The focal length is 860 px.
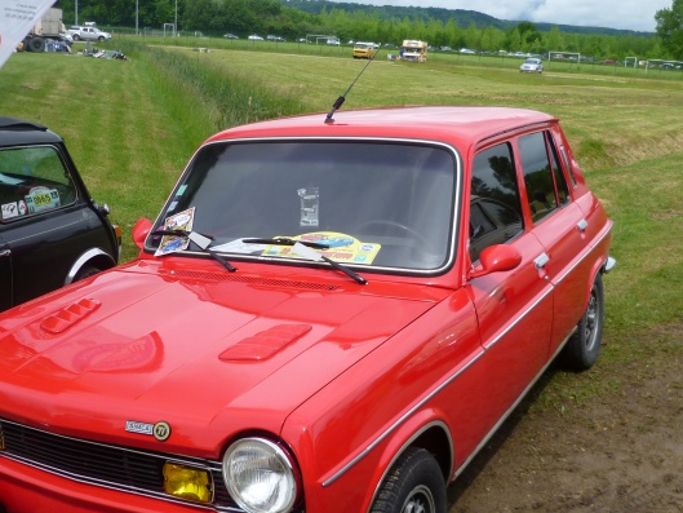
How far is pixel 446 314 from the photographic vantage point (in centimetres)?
352

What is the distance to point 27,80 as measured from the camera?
30663mm

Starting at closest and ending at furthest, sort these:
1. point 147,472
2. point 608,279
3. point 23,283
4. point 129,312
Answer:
point 147,472, point 129,312, point 23,283, point 608,279

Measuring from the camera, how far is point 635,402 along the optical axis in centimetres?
559

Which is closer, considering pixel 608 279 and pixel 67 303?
pixel 67 303

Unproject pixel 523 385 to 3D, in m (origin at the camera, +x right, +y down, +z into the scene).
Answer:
(0.96, 0.68, 4.54)

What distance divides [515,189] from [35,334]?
262 cm

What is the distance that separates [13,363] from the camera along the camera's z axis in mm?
3159

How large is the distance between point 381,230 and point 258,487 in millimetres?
1620

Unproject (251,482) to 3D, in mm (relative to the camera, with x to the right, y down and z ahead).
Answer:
(-278, 695, 2626)

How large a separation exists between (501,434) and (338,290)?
6.07 feet

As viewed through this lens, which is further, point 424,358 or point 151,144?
point 151,144

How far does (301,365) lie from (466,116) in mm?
2298

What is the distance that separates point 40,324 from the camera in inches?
139

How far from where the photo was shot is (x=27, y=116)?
809 inches

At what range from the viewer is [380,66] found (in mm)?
66725

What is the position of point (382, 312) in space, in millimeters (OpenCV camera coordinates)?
(167, 225, 3482)

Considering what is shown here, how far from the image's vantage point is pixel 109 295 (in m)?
3.87

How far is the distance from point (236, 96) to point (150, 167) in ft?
12.3

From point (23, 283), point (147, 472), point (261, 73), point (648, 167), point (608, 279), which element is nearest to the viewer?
point (147, 472)

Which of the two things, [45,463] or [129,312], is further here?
[129,312]

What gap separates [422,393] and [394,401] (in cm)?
23

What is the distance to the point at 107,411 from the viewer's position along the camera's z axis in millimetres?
2800
